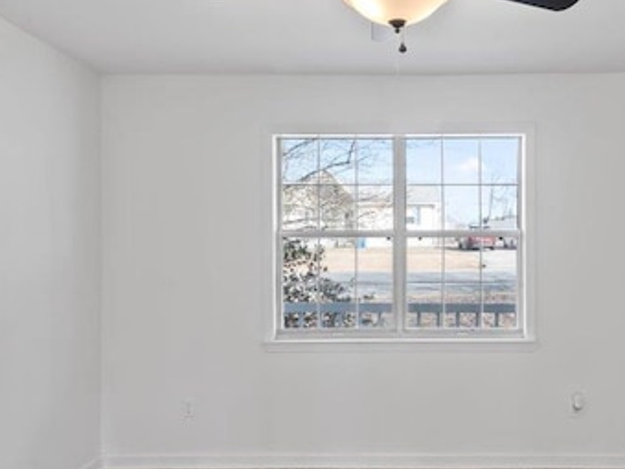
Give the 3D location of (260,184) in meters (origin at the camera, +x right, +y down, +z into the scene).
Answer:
(-0.32, -0.32, 4.51)

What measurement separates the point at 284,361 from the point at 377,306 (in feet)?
2.32

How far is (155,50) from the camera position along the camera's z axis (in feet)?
13.1

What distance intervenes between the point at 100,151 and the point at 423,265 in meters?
2.21

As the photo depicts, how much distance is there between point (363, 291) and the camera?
458 cm

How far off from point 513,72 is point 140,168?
8.08 ft

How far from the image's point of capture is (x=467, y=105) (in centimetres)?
436

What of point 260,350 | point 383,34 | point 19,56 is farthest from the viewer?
point 260,350

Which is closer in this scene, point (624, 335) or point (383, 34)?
point (383, 34)

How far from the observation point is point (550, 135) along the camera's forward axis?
14.0 feet

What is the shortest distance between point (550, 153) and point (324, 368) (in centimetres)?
201

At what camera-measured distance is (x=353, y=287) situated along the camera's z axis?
4.59 metres

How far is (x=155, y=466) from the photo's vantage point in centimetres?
453

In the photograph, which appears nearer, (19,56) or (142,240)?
(19,56)

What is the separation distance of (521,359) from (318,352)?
130 centimetres

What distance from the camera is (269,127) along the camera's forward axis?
178 inches

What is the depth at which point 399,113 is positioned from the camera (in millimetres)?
4425

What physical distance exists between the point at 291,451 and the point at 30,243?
6.51 ft

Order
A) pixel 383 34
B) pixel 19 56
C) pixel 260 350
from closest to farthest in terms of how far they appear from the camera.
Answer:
pixel 383 34 → pixel 19 56 → pixel 260 350

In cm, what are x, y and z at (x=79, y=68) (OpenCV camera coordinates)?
(-137, -99, 434)

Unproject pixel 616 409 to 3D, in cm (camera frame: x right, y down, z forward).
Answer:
(193, 111, 416)

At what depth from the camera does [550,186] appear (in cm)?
426
